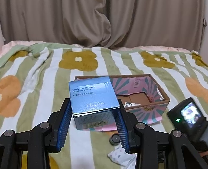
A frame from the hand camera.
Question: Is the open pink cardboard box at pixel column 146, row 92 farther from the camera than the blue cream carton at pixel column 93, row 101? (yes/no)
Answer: yes

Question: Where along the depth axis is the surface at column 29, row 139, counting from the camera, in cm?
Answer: 6.4

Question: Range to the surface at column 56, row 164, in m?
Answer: 0.301

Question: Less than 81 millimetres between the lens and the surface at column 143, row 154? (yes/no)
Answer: yes

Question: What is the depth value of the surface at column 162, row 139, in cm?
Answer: 7.5

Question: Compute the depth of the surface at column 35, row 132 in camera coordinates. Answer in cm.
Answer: 7.1

